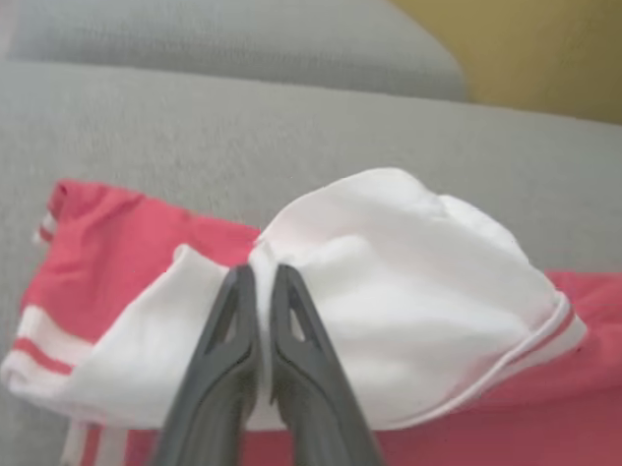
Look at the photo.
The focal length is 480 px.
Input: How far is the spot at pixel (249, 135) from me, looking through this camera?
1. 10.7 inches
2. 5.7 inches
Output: 1
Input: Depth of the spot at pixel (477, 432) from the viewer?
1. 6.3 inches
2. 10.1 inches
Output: 1
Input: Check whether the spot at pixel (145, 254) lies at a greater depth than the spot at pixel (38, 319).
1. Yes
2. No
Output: 1
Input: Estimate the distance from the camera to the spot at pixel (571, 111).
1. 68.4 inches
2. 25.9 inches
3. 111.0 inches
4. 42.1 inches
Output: 2
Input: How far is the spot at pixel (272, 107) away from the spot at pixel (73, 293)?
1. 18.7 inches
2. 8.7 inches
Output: 2
